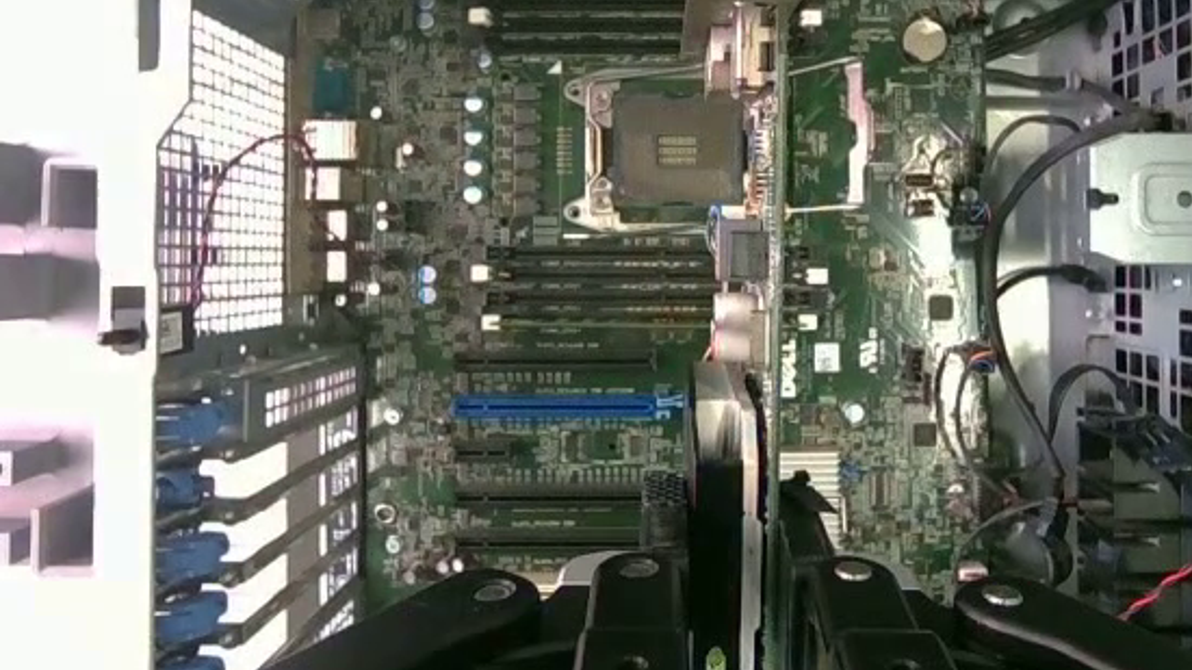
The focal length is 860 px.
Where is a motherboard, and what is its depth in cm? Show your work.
Location: (560, 211)
Opposite edges: (346, 283), (969, 264)
Apparent span = √((969 - 346)² + (283 - 264)²) = 623 px
Real span ≈ 28.4 cm
Distance from the camera = focal length · real span / apparent span = 860 · 28.4 / 623 = 39.2 cm
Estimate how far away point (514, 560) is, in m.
0.387
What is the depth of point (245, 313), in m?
0.321
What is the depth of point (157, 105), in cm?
25.2
